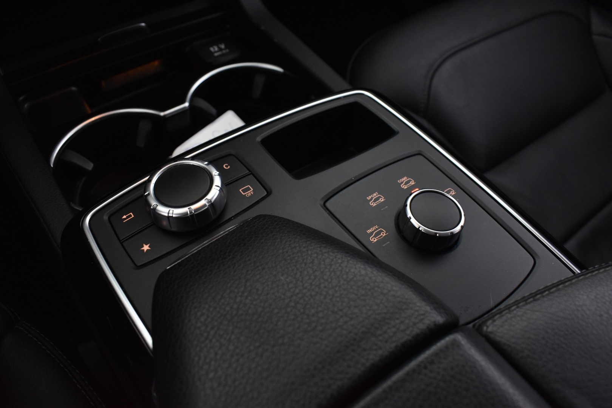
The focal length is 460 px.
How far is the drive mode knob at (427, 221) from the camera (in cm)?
26.0
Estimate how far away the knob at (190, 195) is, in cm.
26.1
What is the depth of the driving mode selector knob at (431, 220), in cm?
26.0
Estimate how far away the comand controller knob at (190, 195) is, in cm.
26.1
